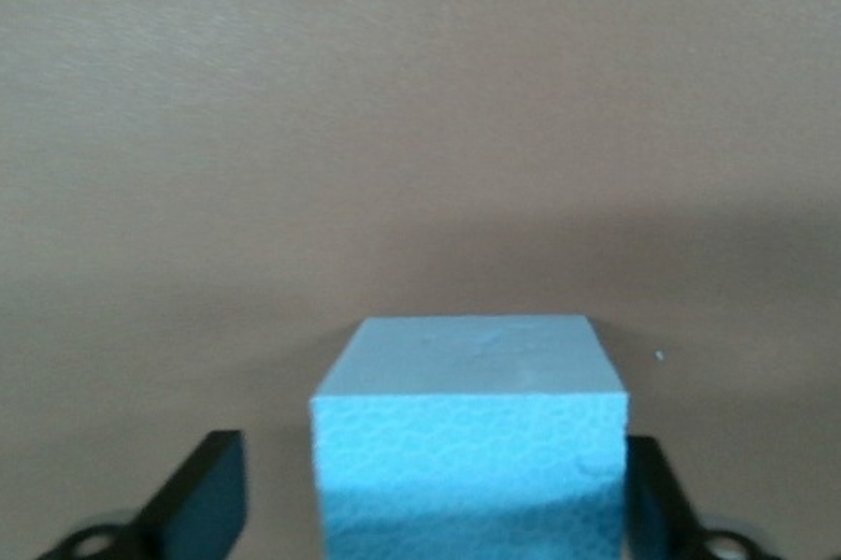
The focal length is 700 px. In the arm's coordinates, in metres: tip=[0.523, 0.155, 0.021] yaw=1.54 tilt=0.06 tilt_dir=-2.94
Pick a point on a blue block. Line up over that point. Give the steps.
Blue block: at (467, 460)
Where the gripper would land: (439, 456)
Offset right in the image ≈ 0.008 m
Offset up in the image ≈ 0.016 m
Image right, in the arm's axes = (cos(yaw), sin(yaw)) = (cos(1.54), sin(1.54)) = (0.031, 1.000)
Image up, in the arm's axes = (-sin(yaw), cos(yaw)) = (-1.000, 0.031)
Move = offset right × image right + offset up × image up = 0.008 × (0.031, 1.000) + 0.016 × (-1.000, 0.031) = (-0.016, 0.008) m
Target = tip + move = (0.523, 0.155) + (-0.016, 0.008) = (0.507, 0.163) m
Length of the move = √((-0.016)² + 0.008²) = 0.018 m
Lined up before the move (within 0.02 m)? 0.018 < 0.02, so yes
